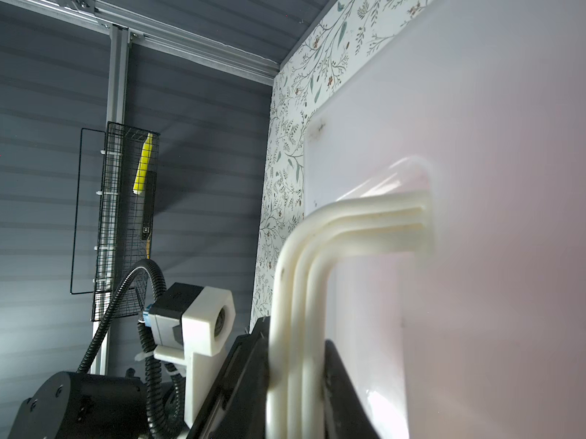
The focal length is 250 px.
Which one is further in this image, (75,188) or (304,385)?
(75,188)

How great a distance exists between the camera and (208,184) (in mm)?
695

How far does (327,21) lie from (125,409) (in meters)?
0.533

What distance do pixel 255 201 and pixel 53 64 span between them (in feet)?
1.735

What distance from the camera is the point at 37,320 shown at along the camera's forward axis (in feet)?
1.915

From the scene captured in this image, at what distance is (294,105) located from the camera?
20.64 inches

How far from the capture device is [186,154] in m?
0.664

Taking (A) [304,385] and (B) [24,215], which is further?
(B) [24,215]

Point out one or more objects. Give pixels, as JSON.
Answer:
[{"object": "white c-shaped plastic handle", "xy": [338, 235]}]

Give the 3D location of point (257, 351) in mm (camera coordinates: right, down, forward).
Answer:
(-12, 43, 86)

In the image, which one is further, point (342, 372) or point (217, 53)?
point (217, 53)

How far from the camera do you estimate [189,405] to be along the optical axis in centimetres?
17.7

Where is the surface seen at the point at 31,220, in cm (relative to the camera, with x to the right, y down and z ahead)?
(-58.1, 0.0, 55.6)

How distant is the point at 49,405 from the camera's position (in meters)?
0.174

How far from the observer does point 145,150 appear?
0.496 meters

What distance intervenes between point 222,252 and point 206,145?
29.1 cm

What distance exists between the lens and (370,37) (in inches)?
11.85

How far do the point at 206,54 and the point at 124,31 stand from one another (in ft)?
0.584
